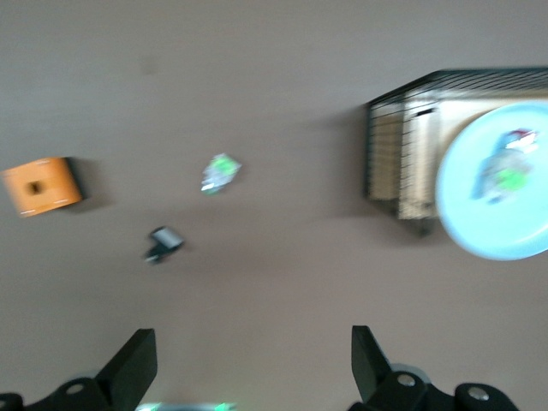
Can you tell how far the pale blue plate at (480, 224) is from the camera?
Approx. 41.4 centimeters
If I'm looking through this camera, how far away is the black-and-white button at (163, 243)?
Approx. 56.2 centimeters
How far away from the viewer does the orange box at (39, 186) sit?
Approx. 51.6 centimeters
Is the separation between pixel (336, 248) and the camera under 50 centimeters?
No
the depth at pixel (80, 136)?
Approx. 55.5 centimeters
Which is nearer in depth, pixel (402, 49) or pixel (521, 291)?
Pixel (402, 49)
